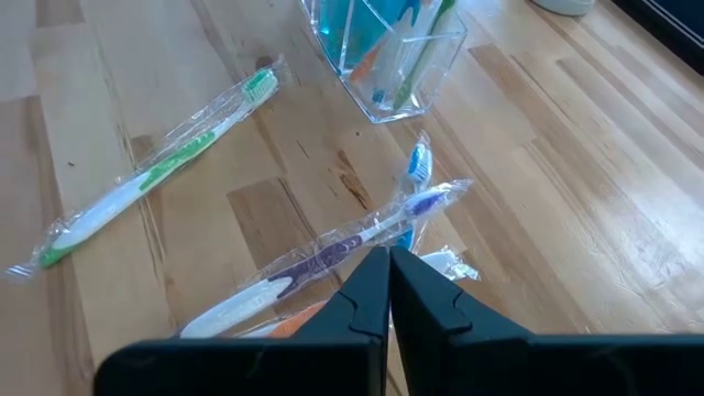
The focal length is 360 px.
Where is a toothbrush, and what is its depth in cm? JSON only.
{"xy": [260, 86], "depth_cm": 25.2}
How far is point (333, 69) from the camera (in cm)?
29.9
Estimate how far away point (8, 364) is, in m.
0.160
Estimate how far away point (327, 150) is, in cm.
25.5
